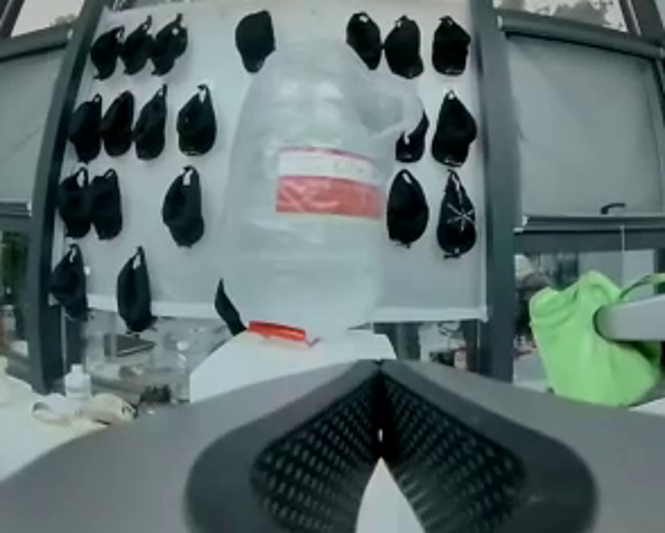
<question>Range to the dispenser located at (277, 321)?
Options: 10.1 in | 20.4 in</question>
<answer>20.4 in</answer>
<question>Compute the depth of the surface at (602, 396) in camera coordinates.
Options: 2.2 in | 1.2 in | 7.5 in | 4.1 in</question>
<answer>7.5 in</answer>
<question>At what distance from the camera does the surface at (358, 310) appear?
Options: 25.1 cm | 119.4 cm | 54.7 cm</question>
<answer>54.7 cm</answer>
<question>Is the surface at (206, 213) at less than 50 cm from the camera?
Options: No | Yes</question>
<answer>No</answer>
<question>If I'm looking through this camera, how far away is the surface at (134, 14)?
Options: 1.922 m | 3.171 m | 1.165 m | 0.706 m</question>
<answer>1.165 m</answer>
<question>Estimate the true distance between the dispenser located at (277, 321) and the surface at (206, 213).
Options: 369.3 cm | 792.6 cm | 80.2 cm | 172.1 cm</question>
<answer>80.2 cm</answer>
